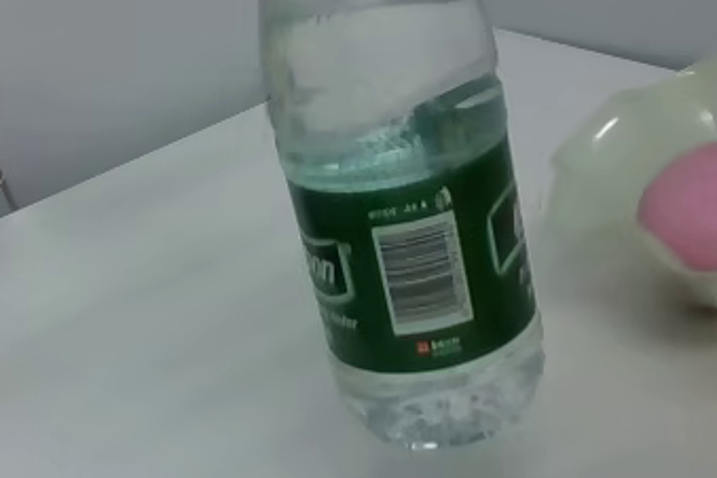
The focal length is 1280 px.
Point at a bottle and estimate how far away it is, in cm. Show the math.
Location: (385, 94)
Endpoints: (276, 138), (503, 101)
Size in pixels = sqrt((503 - 276)^2 + (138 - 101)^2) = 230 px
Actual size ≈ 6.1 cm
Depth = focal length * actual size / size in pixels = 1280 * 6.1 / 230 = 33.9 cm
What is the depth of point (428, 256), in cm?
34.3
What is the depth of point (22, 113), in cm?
90.5
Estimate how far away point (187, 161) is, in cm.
87.0
